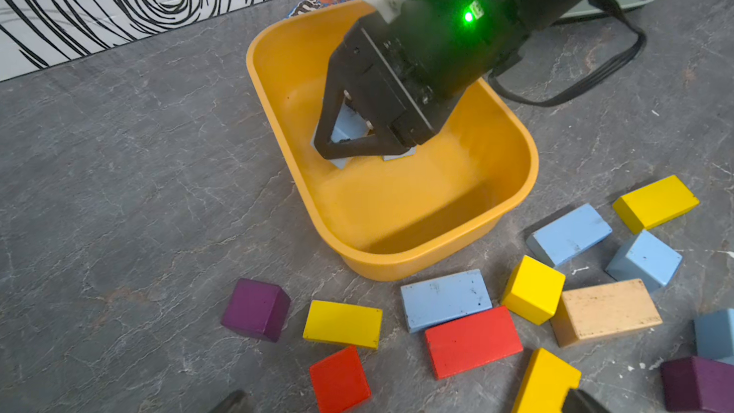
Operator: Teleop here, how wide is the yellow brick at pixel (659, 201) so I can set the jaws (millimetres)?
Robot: 32 mm
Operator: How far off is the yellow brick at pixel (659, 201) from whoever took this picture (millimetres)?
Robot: 279 mm
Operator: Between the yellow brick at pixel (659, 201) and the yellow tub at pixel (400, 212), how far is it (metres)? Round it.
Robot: 0.22 m
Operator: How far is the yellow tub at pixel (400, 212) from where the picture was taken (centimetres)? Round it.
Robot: 28 cm
